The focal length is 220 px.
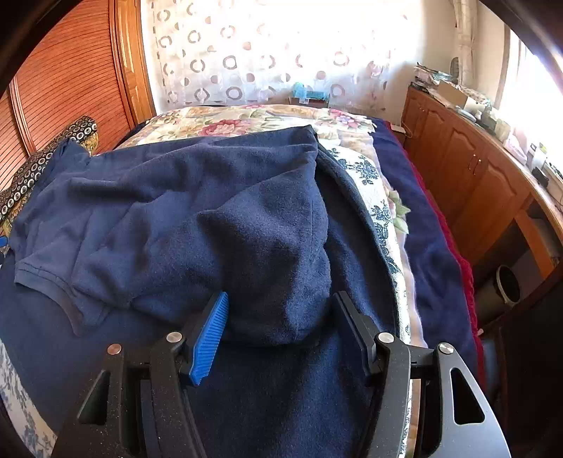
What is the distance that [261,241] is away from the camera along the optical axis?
0.377ft

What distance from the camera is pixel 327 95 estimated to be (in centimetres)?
157.6

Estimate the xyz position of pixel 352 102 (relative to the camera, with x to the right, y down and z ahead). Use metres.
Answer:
(0.687, -1.301, 1.657)

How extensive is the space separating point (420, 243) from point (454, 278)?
152 mm

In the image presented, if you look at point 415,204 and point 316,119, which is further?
point 316,119

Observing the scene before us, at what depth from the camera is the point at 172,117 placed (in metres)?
1.110

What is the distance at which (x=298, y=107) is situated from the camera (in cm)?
117.5

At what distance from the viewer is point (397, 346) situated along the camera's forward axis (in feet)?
0.226

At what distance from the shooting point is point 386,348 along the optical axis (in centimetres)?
7.0

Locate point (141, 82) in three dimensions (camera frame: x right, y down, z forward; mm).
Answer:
(-1290, -1563, 1424)

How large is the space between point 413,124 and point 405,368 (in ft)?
6.965

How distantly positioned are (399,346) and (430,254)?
630 mm

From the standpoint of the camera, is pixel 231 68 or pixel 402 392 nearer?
pixel 402 392

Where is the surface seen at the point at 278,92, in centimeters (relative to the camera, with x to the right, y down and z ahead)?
(1.7, -135.8, 166.7)

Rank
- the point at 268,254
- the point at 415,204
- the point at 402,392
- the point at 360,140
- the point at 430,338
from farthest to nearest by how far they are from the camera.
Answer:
1. the point at 360,140
2. the point at 415,204
3. the point at 430,338
4. the point at 268,254
5. the point at 402,392

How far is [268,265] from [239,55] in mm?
2095

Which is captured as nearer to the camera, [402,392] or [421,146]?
[402,392]

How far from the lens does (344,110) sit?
172.2cm

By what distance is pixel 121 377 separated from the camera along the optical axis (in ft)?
0.172

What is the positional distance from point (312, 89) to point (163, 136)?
1.379 metres

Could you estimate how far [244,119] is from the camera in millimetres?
1049

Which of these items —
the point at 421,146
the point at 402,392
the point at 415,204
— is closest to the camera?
the point at 402,392

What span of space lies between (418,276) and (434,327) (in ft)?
0.483
